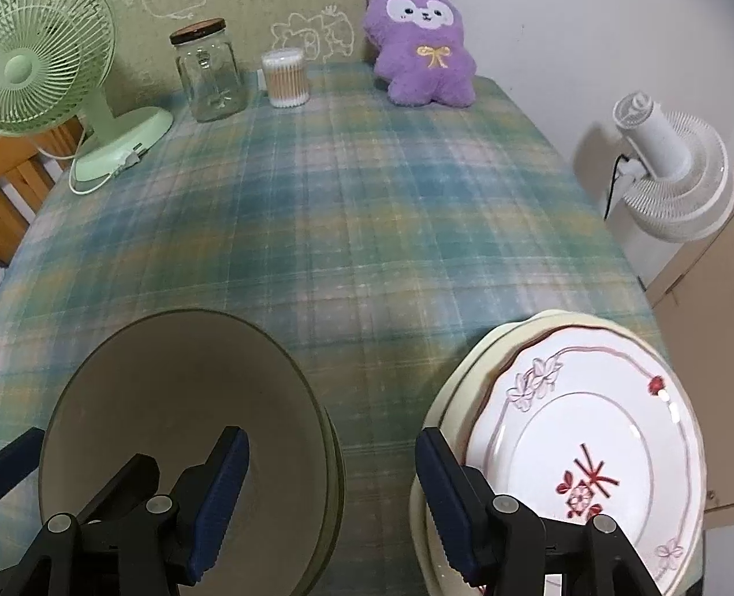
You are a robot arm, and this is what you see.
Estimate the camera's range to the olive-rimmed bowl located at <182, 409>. approximately 5.1 inches
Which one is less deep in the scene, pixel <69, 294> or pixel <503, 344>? pixel <503, 344>
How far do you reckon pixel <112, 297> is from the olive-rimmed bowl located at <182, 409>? approximately 7.6 inches
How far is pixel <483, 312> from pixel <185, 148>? approximately 15.1 inches
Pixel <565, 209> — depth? approximately 12.4 inches
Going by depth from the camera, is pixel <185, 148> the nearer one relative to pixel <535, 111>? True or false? true
